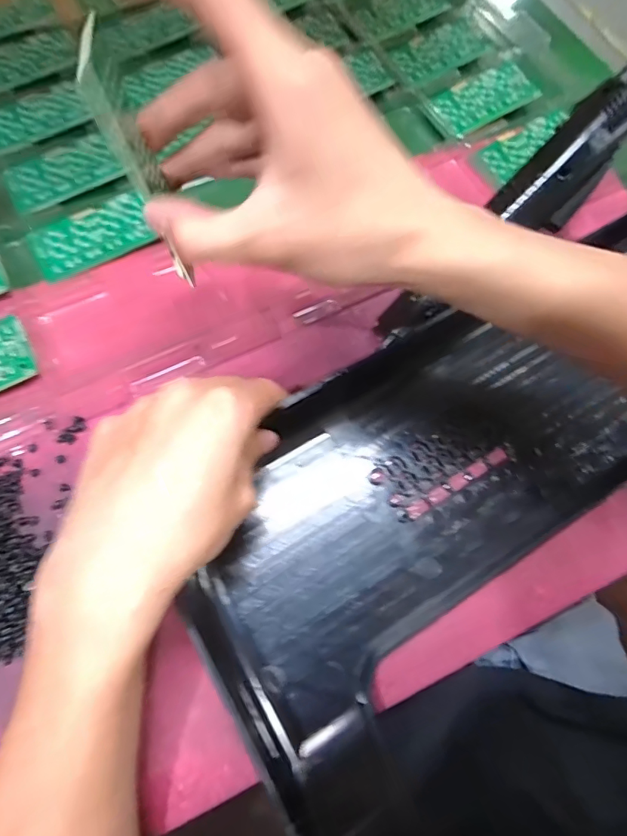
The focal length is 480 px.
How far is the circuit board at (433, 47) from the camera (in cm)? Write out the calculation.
Endpoints: (399, 71), (481, 30)
Physical span ≈ 8.5 cm
Span in the image = sqrt((481 - 399)^2 + (71 - 30)^2) = 92 px
Depth = focal length * physical span / span in the image = 480 * 8.5 / 92 = 44.3 cm
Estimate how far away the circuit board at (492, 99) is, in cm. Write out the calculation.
Endpoints: (440, 120), (526, 77)
Physical span ≈ 8.5 cm
Span in the image = sqrt((526 - 440)^2 + (120 - 77)^2) = 96 px
Depth = focal length * physical span / span in the image = 480 * 8.5 / 96 = 42.5 cm
